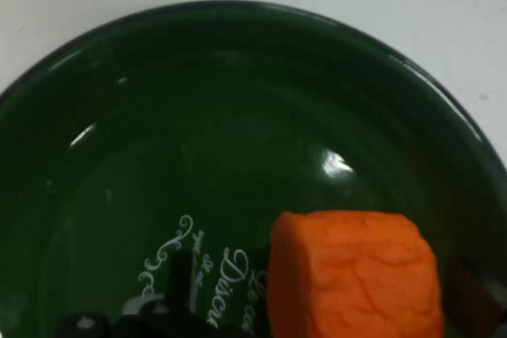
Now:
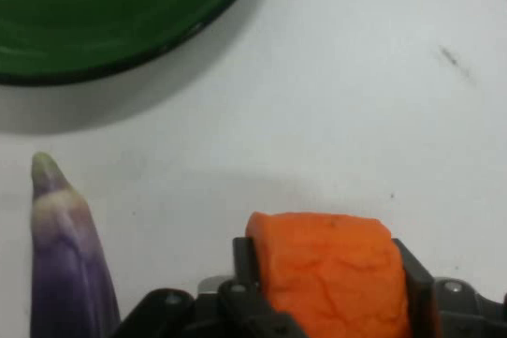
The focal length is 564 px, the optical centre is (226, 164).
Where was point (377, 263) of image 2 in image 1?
moved
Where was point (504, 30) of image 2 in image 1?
out of view
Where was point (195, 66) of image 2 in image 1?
out of view
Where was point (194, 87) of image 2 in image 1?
out of view
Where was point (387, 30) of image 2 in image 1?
out of view
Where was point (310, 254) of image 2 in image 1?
moved
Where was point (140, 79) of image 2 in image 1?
out of view
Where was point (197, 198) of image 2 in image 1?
out of view
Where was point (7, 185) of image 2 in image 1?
out of view
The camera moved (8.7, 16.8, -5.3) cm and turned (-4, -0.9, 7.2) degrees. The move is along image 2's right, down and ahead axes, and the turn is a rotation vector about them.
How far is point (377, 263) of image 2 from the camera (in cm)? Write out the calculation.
Same point in image 1: it moved, so can't triangulate
Depth ≈ 15.4 cm
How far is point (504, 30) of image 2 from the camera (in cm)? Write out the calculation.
Same point in image 1: out of view, so can't triangulate
Depth ≈ 26.0 cm
